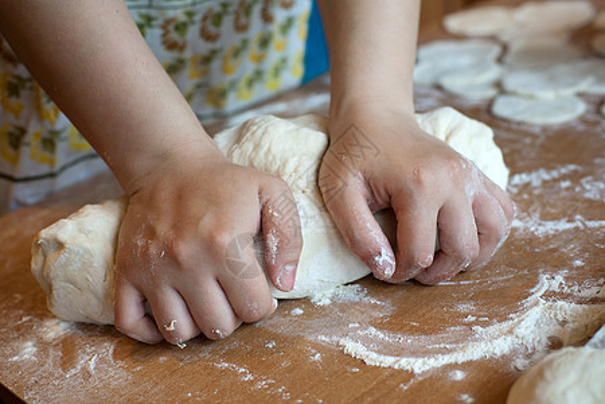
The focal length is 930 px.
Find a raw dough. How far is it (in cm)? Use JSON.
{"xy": [270, 152], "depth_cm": 63.7}
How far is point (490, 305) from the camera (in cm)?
58.6
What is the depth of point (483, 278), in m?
0.610
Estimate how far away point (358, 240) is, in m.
0.580
